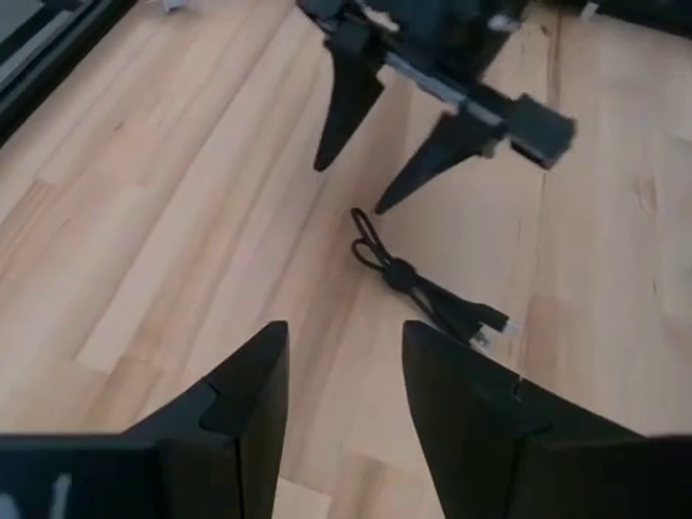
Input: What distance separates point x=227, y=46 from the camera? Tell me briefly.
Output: Estimated at 40.3 centimeters.
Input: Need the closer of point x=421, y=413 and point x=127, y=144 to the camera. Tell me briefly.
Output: Point x=421, y=413, I think.
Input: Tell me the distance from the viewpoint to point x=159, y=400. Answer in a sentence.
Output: It's roughly 25.1 centimeters from the lens.
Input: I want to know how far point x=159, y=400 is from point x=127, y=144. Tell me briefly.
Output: About 19.2 centimeters, straight-line.
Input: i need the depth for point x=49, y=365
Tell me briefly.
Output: Around 24.8 centimeters.
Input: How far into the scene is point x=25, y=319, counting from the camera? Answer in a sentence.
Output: Point x=25, y=319 sits about 25.8 centimeters away.
